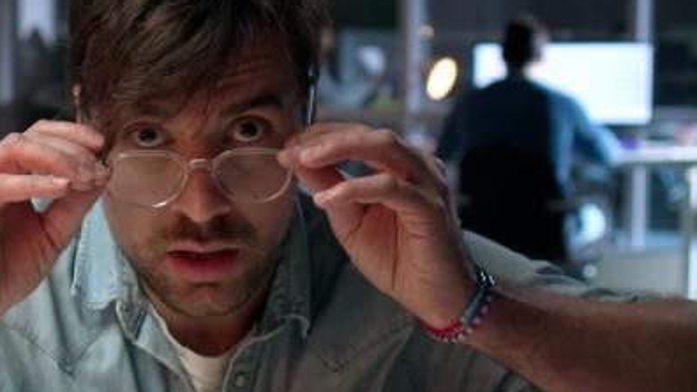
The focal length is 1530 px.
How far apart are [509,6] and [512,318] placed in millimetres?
6812

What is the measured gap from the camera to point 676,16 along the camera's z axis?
27.4 feet

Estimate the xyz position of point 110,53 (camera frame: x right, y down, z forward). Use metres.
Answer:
(-0.26, -0.16, 1.68)

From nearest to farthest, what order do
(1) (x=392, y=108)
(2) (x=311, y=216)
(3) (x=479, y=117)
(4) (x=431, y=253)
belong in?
(4) (x=431, y=253) → (2) (x=311, y=216) → (3) (x=479, y=117) → (1) (x=392, y=108)

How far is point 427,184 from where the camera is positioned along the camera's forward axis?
1.53 metres

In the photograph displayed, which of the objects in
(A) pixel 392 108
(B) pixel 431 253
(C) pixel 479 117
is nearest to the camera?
(B) pixel 431 253

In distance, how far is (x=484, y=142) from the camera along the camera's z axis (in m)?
5.83

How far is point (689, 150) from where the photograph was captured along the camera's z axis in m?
6.98

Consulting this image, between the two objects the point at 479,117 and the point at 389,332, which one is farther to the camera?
the point at 479,117

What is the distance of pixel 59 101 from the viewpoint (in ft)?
24.0

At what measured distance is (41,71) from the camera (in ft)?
25.6

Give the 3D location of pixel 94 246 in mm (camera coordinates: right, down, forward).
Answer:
(-297, 59, 1770)

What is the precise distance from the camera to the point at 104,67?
1.69m

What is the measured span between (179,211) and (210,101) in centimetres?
13

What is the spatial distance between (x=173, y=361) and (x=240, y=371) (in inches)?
3.0

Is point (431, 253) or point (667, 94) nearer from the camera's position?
point (431, 253)

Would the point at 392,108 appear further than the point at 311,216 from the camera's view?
Yes

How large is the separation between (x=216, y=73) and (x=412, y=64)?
6.43 meters

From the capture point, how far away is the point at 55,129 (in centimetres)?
147

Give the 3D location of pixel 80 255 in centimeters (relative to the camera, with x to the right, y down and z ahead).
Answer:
(-31, 7, 176)

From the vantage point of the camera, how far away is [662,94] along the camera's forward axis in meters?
8.25

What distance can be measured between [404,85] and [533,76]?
0.96 m

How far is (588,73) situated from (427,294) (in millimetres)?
5947
